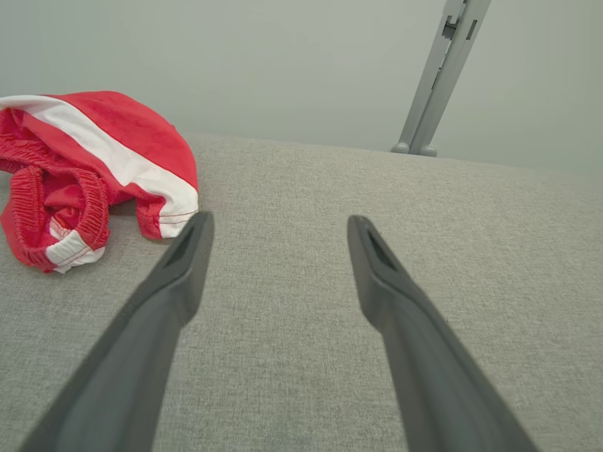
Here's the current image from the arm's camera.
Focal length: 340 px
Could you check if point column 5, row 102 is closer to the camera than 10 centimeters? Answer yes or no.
no

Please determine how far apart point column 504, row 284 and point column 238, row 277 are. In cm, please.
It comes to 20.2 centimeters.

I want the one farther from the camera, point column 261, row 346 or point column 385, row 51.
Farther: point column 385, row 51

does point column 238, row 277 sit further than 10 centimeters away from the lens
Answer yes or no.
yes

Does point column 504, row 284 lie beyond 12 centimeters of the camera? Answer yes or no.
yes

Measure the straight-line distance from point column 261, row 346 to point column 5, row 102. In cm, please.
My estimate is 29.9 centimeters.

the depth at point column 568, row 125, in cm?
73.4 centimeters or so.

